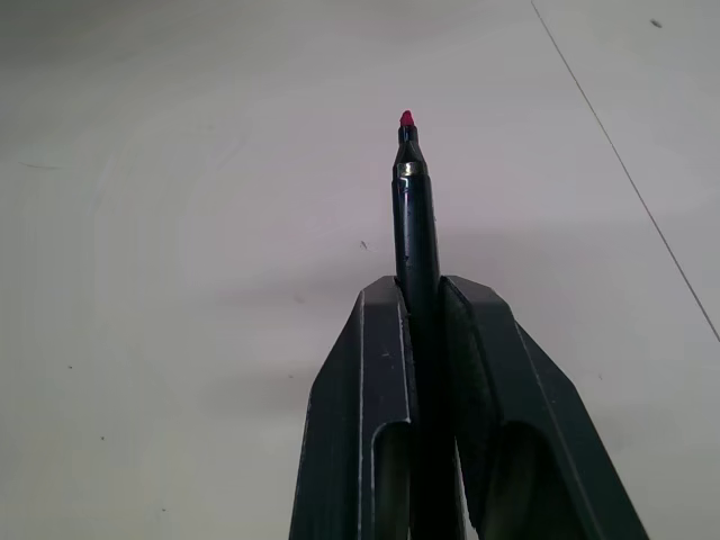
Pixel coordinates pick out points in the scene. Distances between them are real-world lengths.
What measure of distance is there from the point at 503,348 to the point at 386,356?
1.8cm

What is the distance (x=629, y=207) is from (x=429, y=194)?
0.592 feet

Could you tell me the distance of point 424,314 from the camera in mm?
89

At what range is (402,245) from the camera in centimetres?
9.3

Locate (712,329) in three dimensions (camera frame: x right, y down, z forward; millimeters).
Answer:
(163, 27, 199)

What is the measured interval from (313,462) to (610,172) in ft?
0.796

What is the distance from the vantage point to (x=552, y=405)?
6.1 cm

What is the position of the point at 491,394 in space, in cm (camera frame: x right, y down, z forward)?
(1.9, 1.7, 6.0)

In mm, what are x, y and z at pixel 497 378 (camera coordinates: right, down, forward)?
(20, 15, 62)

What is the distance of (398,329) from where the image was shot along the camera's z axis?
72mm

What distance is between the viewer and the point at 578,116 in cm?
25.5

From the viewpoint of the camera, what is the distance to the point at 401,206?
0.096 meters

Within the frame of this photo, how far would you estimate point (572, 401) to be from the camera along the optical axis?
0.063 metres

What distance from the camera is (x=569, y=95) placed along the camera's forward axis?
262 millimetres

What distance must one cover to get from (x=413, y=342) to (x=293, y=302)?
4.46 inches

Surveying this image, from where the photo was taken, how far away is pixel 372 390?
0.062 metres

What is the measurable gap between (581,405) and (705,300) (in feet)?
0.630
